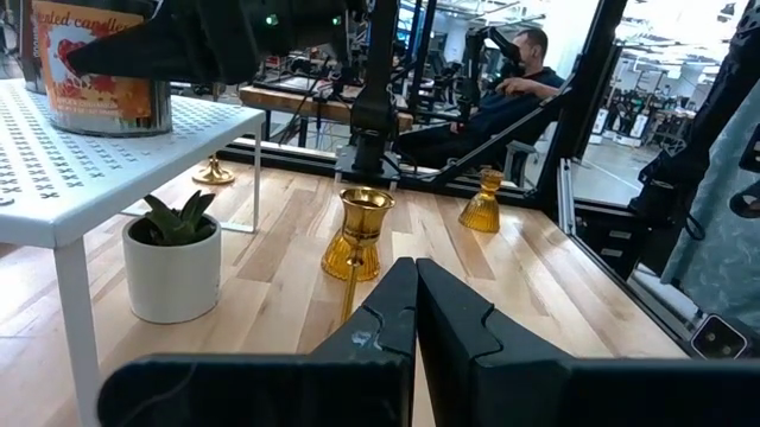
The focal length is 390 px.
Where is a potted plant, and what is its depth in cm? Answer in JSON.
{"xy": [172, 237], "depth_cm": 32.4}
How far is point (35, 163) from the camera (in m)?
0.209
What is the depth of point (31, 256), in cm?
38.3
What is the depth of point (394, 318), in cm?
7.0
